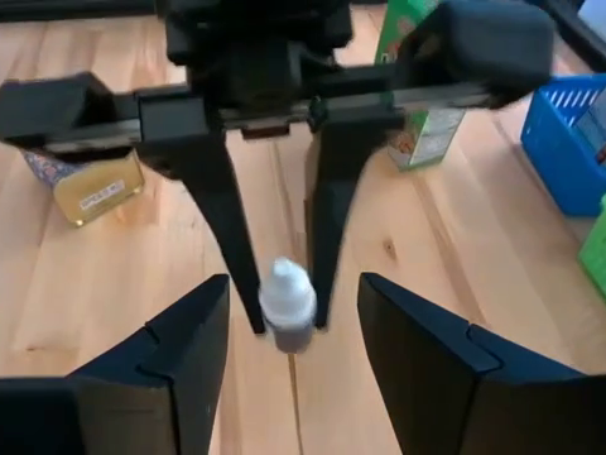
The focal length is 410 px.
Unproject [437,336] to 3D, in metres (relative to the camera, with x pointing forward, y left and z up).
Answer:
(0.072, -0.023, -0.019)

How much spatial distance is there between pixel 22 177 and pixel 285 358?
0.268 meters

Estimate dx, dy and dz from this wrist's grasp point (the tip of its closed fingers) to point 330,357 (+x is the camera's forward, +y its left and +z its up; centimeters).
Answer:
(14.9, -1.6, -6.3)

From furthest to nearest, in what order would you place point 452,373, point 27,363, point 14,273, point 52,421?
1. point 14,273
2. point 27,363
3. point 452,373
4. point 52,421

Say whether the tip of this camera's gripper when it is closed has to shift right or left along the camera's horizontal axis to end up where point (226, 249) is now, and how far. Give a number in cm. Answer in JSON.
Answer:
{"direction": "left", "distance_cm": 2.7}

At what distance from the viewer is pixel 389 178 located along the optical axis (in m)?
0.353

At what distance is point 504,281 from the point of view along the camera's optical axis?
0.302 meters

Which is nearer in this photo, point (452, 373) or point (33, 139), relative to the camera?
point (452, 373)

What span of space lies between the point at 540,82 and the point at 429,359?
10.9 centimetres

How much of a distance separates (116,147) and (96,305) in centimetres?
14.7

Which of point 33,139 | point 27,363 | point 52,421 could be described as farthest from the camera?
point 27,363

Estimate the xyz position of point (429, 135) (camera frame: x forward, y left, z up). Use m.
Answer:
(0.329, -0.097, 0.071)

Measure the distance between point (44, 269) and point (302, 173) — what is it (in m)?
0.211

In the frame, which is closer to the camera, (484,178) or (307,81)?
(307,81)

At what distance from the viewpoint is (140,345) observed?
66mm

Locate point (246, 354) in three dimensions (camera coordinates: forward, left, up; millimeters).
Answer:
(255, 36, -79)

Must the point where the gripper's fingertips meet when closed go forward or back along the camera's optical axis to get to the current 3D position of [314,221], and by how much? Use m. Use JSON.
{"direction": "forward", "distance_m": 0.035}

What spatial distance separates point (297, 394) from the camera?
0.244 metres

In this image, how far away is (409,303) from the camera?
0.286 ft

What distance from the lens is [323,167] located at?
14.1 centimetres

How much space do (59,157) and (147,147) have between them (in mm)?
60

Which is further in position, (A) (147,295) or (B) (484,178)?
(B) (484,178)

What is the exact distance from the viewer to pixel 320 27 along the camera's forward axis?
0.131 metres

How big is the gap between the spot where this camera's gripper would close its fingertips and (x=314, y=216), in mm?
41

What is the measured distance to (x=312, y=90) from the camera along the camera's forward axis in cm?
14.5

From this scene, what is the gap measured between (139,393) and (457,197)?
33.3 centimetres

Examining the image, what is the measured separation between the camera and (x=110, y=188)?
30.2cm
